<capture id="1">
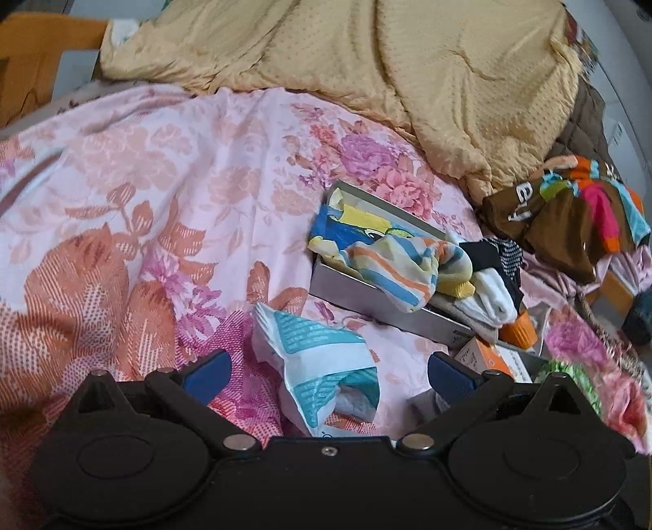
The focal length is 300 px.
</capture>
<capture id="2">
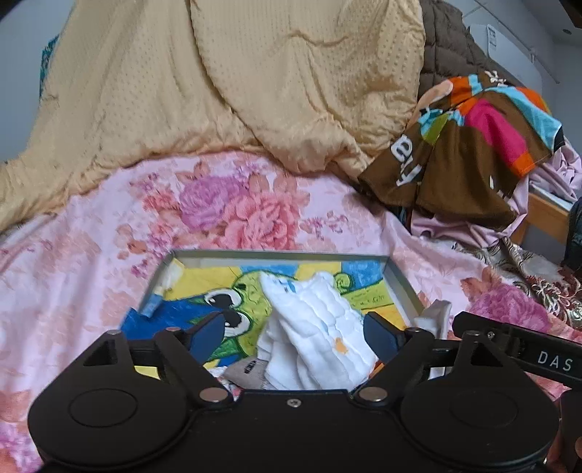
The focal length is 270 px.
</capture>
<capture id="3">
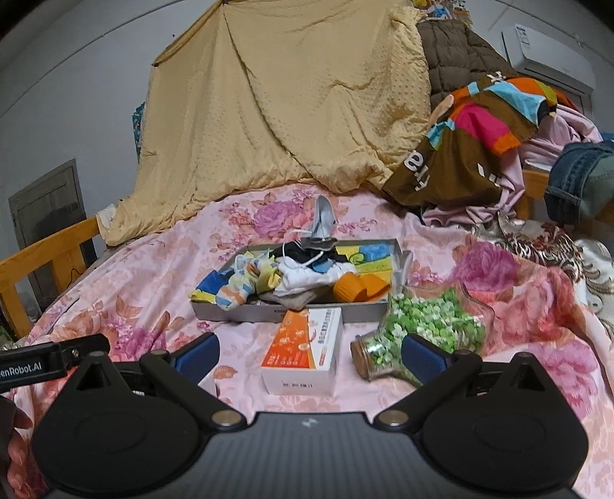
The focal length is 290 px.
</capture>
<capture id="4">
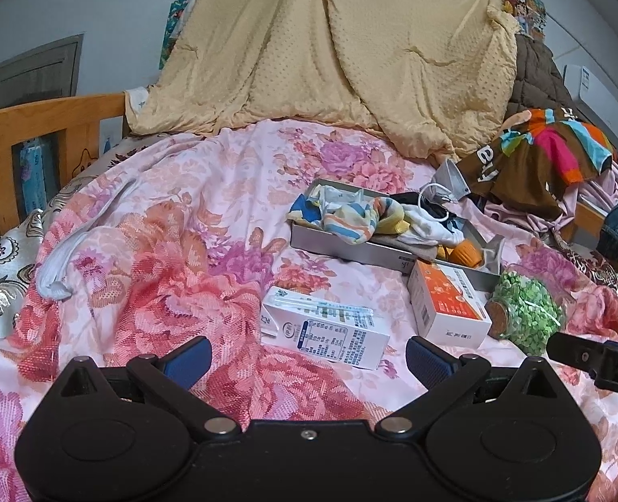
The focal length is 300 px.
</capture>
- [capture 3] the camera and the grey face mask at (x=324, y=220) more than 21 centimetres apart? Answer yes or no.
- Yes.
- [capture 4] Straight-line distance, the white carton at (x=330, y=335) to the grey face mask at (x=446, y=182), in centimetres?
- 32.9 centimetres.
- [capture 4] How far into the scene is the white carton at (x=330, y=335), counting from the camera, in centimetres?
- 23.9 centimetres.
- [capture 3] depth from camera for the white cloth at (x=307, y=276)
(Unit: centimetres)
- 39.2 centimetres.
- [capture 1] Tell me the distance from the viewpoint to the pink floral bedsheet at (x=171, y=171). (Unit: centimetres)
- 15.7 centimetres.
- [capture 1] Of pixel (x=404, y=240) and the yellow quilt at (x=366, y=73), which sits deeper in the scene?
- The yellow quilt at (x=366, y=73).
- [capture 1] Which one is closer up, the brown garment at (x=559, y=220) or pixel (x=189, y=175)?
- Pixel (x=189, y=175).
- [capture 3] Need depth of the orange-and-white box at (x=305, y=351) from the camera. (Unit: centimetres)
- 30.6 centimetres.
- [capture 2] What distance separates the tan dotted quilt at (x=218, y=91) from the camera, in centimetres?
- 57.4 centimetres.
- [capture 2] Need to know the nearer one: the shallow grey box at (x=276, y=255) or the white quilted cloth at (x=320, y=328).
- The white quilted cloth.
